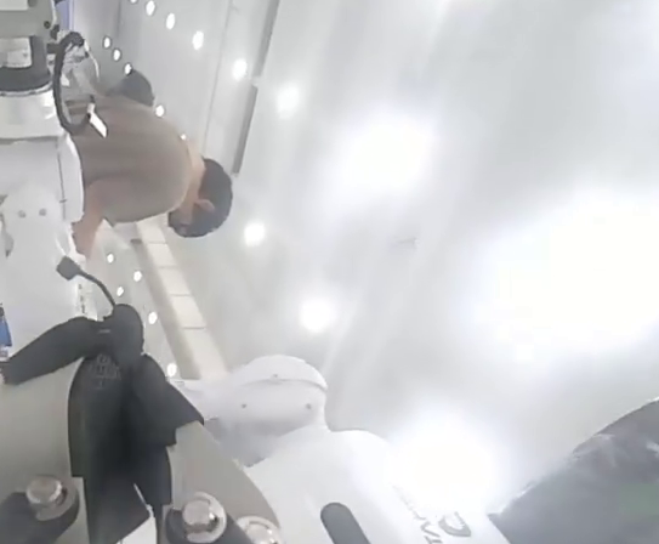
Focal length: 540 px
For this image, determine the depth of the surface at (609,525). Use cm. 54.7 cm.
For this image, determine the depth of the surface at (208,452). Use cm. 10.4 cm.
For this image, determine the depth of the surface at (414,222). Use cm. 538.1 cm.
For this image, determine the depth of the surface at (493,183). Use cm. 496.6 cm.
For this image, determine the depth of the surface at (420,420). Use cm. 532.2 cm.
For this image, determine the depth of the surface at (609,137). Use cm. 448.6 cm.
